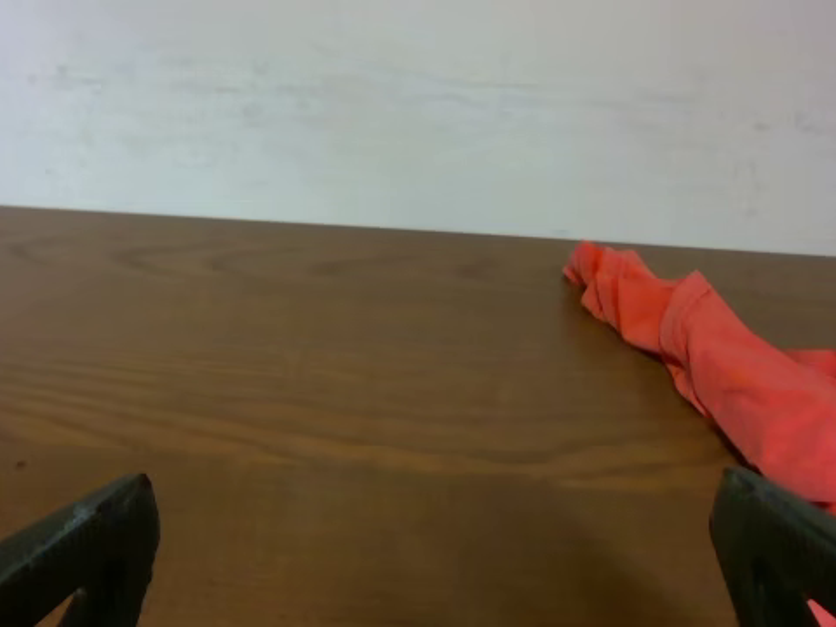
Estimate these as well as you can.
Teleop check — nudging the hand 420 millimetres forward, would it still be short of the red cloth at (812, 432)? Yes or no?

No.

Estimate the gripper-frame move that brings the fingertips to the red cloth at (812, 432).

Right by 200 millimetres, down by 109 millimetres, forward by 171 millimetres.

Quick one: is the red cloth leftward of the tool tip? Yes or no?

No.

